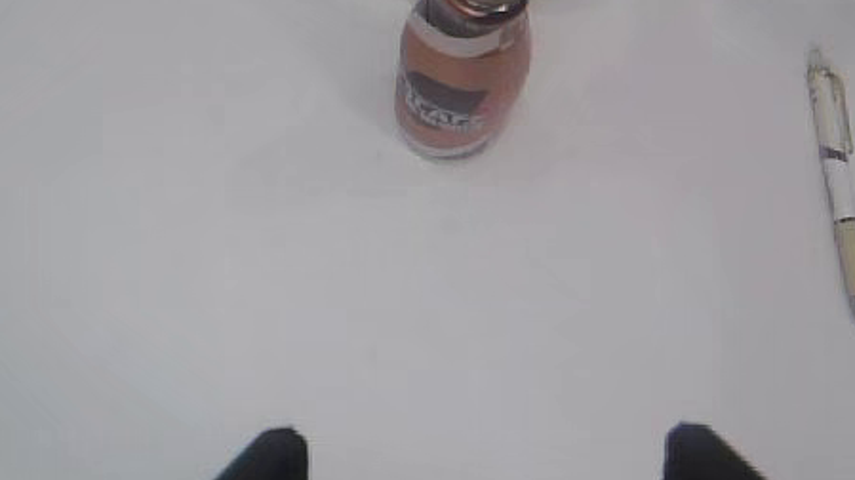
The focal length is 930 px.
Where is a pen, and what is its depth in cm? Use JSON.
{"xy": [825, 86], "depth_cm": 50.2}
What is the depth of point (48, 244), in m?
0.44
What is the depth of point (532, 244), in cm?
46.8
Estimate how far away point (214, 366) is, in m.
0.44
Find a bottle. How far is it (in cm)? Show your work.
Position in the image: (465, 40)
Endpoints: (409, 18), (528, 32)
Size in the image = √((528 - 409)² + (32 - 18)²) = 120 px
Real size ≈ 4.9 cm
Depth = focal length × real size / size in the image = 930 × 4.9 / 120 = 38.0 cm
